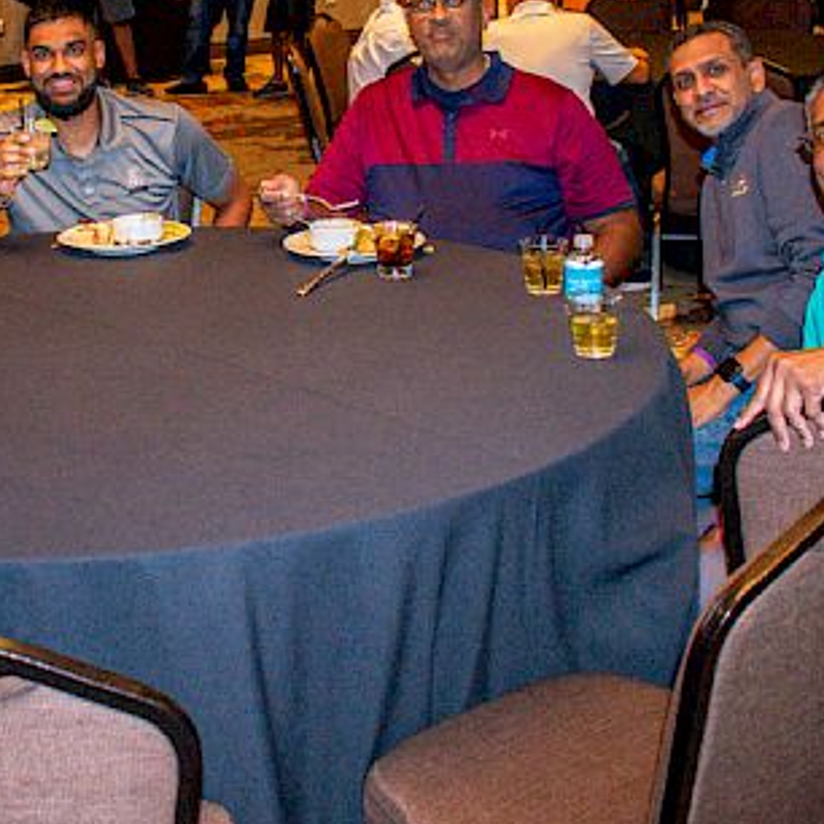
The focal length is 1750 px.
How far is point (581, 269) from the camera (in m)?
2.77
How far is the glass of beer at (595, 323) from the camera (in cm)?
263.7
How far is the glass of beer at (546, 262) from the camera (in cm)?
302.1
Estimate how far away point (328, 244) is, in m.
3.35
